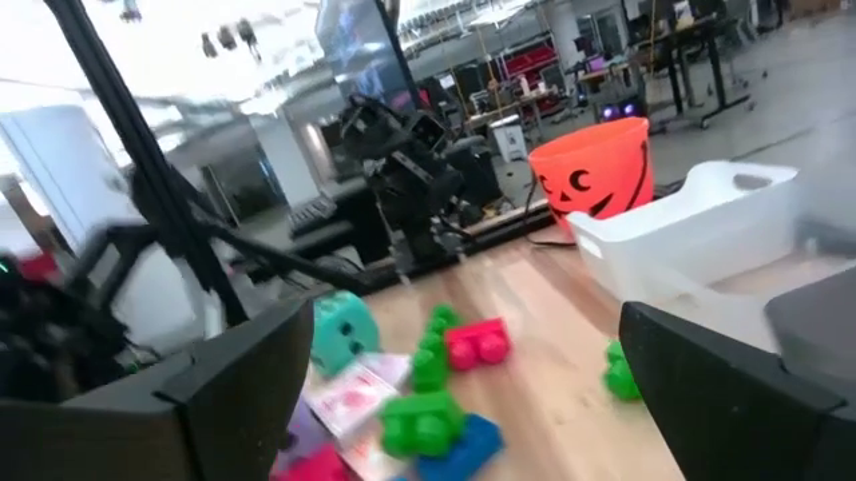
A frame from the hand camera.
If a photographer sorted just the teal die at (345, 338) and the blue brick at (450, 462) into near and far layers, would the blue brick at (450, 462) go in the background or the foreground?
the foreground
If you ran a tape measure from the lens to each object, which of the teal die at (345, 338) or the blue brick at (450, 462) would give the larger reading?
the teal die
